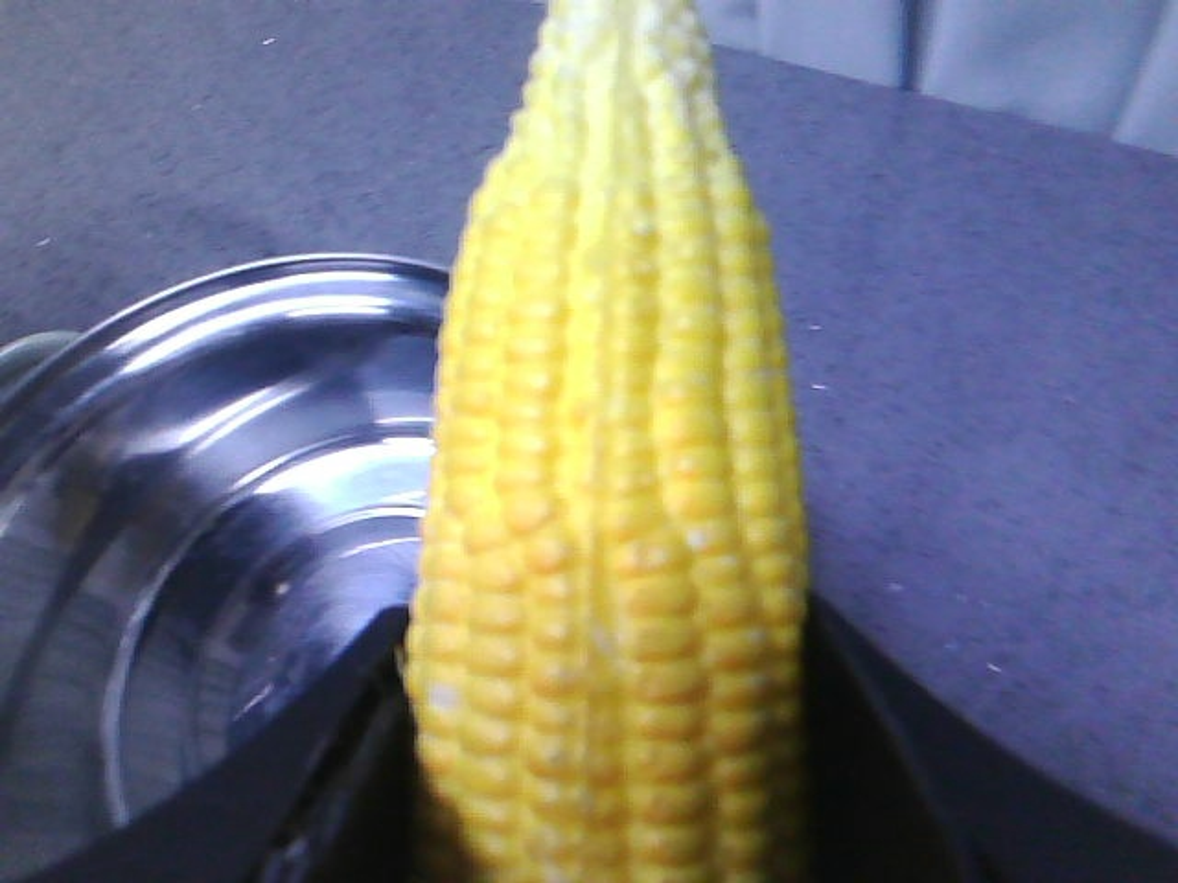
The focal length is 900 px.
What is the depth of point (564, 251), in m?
0.09
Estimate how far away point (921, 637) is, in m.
0.35
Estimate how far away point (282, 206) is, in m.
0.52
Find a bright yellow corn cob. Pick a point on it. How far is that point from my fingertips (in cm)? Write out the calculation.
Where the fingertips would meet: at (606, 669), depth: about 11.7 cm
Bright yellow corn cob: at (612, 606), depth: about 8.0 cm
Forward = object depth - fingertip depth = 8.0 - 11.7 = -3.7 cm
Right of the fingertips: about 0.0 cm
Down from the fingertips: about -1.6 cm
Straight-line distance = sqrt(forward^2 + right^2 + down^2) = sqrt((-3.7)^2 + 0.0^2 + (-1.6)^2) = 4.0 cm
